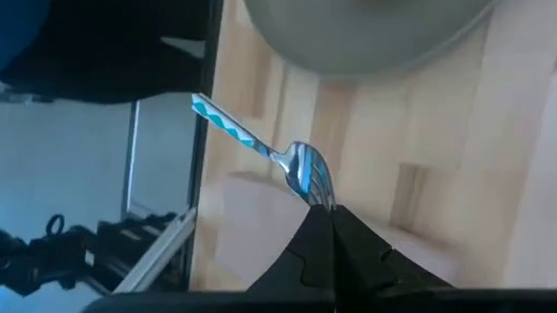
Operator: Range to the point at (366, 223)?
Robot: 29 centimeters
Operator: Quick check: how far is the point at (366, 223) from the point at (338, 54)?
Robot: 15 centimeters
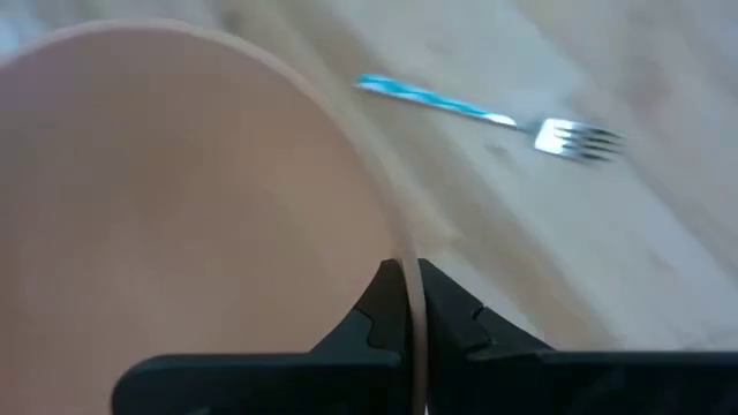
Operator: Range to the point at (141, 72)?
Robot: 11 centimeters
Operator: Quick check: how far is the point at (659, 306) from the point at (141, 72)?
Robot: 29 centimeters
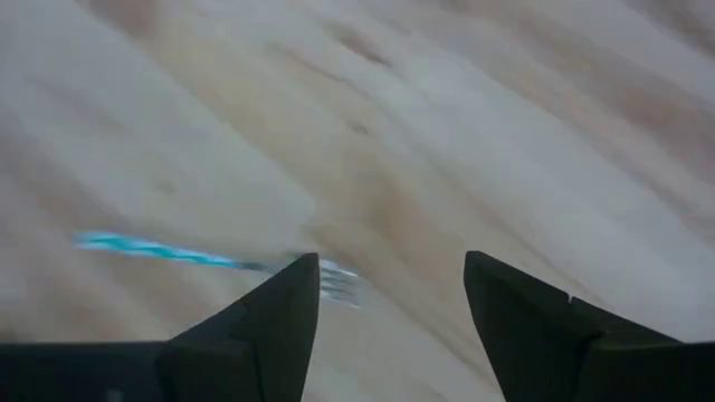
Operator: Range to the point at (550, 229)?
Robot: 19 centimeters
Operator: Quick check: how far is the point at (158, 255) from the point at (131, 208)?
Robot: 3 centimeters
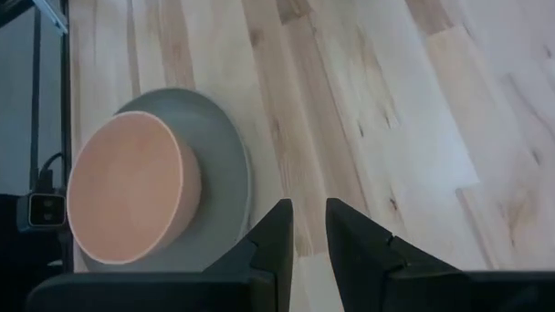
Operator: Range to the point at (495, 156)?
Robot: 25 centimeters
Operator: Quick check: how far is the point at (416, 296) from the point at (195, 15)?
Robot: 45 centimeters
